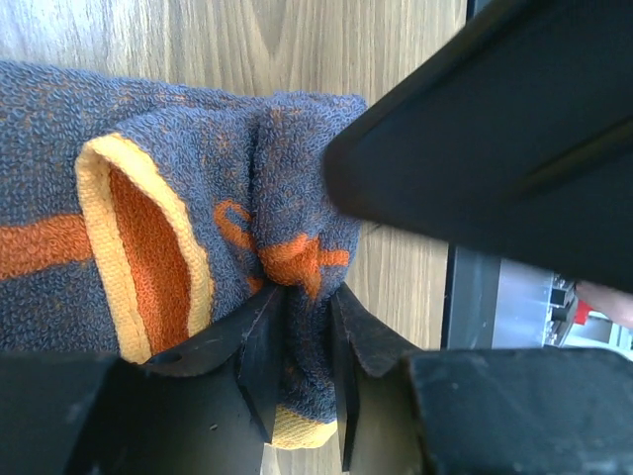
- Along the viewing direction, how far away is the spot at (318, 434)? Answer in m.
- approx. 0.139 m
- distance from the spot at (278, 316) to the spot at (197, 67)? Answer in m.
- approx. 0.080 m
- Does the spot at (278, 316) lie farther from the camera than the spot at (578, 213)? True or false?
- true
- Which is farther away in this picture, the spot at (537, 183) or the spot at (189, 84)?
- the spot at (189, 84)
